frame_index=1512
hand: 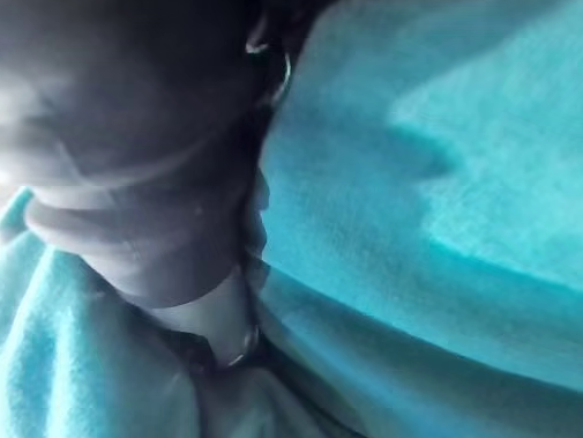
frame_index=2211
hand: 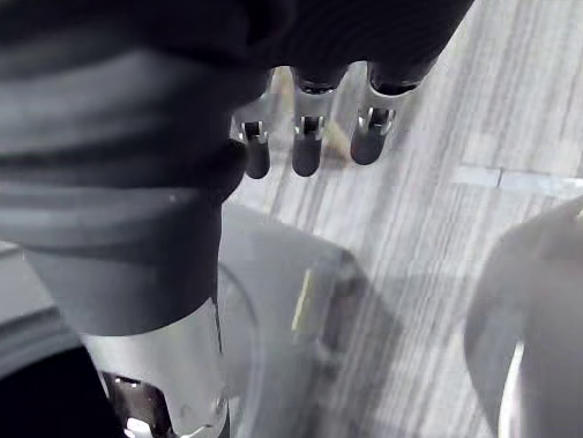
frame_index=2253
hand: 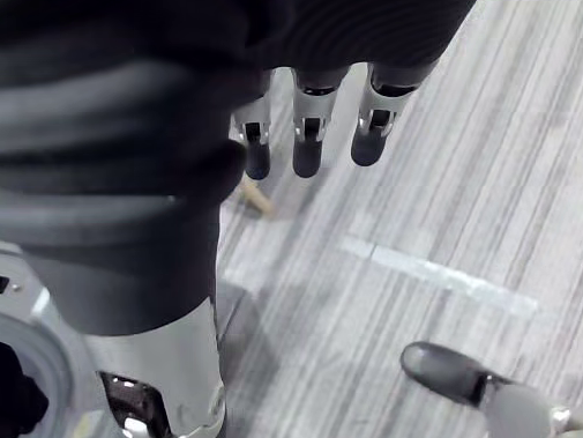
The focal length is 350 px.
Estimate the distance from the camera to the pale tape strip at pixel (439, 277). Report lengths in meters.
0.585
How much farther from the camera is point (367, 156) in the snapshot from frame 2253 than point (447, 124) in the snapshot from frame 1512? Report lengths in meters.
0.111
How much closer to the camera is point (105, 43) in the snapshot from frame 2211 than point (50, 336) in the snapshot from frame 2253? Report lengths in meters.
0.310
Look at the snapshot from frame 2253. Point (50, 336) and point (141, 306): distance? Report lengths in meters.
0.391
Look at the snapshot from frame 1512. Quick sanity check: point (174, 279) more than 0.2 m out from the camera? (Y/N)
N
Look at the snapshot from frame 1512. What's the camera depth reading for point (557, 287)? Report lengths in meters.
0.071
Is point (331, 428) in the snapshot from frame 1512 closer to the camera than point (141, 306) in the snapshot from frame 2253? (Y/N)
N
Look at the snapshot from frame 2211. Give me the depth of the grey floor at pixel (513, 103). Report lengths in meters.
0.564
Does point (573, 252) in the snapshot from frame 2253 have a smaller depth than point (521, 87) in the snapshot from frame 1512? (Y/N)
N
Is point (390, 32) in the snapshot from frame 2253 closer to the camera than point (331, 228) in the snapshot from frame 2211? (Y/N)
Y
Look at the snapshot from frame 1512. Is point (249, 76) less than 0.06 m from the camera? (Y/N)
N
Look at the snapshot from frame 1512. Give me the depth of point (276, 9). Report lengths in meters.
0.074
